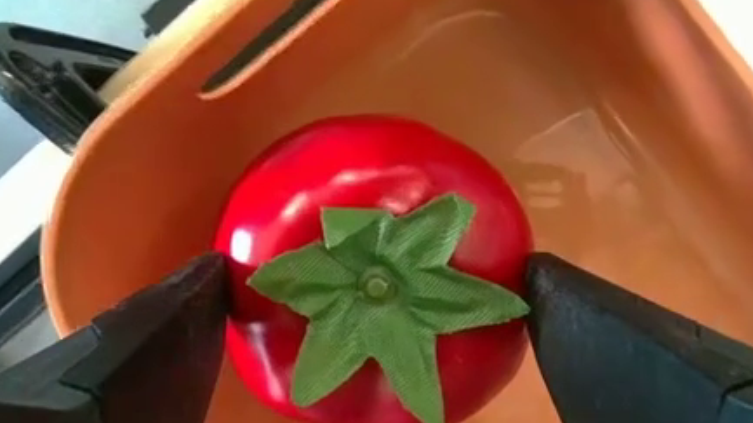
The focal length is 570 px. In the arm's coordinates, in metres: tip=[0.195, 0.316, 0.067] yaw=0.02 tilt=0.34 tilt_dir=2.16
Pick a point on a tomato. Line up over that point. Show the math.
Tomato: at (374, 237)
Spot straight below the gripper: (382, 282)
Gap right in the image: about 0.001 m
Gap up in the image: about 0.012 m
Image right, in the arm's axes = (cos(yaw), sin(yaw)) = (cos(0.02), sin(0.02)) = (1.000, 0.020)
Image up, in the arm's axes = (-sin(yaw), cos(yaw)) = (-0.020, 1.000)
Move = gap right * image right + gap up * image up = 0.001 * (1.000, 0.020) + 0.012 * (-0.020, 1.000) = (0.001, 0.012) m
Target = tip + move = (0.195, 0.316) + (0.001, 0.012) = (0.196, 0.328) m
Length of the move = sqrt(0.001^2 + 0.012^2) = 0.012 m
Lined up before the move (within 0.02 m)? 0.012 < 0.02, so yes
